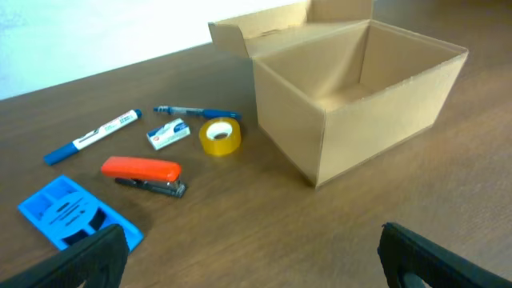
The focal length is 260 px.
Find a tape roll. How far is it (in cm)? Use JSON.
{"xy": [219, 132], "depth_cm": 34.1}
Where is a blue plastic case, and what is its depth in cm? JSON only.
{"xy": [68, 214], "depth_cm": 25.4}
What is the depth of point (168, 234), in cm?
26.0
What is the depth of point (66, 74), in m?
0.519
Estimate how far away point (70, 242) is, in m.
0.243
